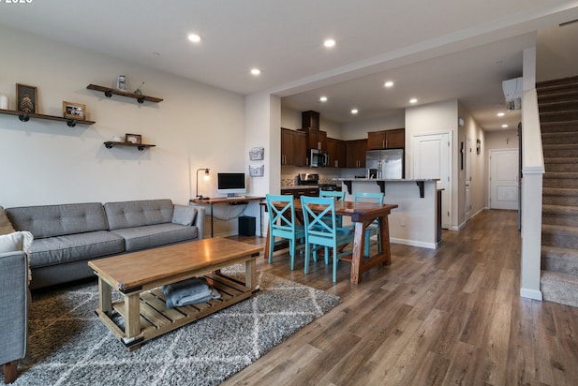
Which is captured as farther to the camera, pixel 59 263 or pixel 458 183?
pixel 458 183

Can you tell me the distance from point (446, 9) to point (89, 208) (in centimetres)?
445

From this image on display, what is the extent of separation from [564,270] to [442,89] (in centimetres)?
349

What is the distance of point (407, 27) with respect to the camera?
2.98m

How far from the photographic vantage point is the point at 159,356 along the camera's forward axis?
1750 mm

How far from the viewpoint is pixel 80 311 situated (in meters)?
2.34

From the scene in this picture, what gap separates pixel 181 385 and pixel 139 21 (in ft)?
10.7

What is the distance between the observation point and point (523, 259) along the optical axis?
2622mm

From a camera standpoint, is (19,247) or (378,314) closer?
(19,247)

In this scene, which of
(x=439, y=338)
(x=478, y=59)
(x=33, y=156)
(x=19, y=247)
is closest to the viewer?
(x=19, y=247)

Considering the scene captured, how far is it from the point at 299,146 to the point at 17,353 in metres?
5.63

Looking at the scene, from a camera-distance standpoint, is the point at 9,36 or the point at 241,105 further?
the point at 241,105

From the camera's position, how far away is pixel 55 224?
10.3 ft

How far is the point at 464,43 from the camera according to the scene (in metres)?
3.13

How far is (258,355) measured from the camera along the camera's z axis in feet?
5.79

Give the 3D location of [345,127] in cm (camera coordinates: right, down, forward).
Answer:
(169, -197, 847)

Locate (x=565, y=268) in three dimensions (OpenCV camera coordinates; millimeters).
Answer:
(2623, 714, 2681)

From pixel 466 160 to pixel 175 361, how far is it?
23.5 feet

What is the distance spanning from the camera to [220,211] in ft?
17.0

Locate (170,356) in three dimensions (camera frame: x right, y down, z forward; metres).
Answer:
(-0.73, 1.01, 1.75)

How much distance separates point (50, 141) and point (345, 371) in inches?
154

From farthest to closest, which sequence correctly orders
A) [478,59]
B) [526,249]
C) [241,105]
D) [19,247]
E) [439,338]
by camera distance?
[241,105] → [478,59] → [526,249] → [439,338] → [19,247]

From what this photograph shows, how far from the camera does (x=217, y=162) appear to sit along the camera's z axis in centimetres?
511
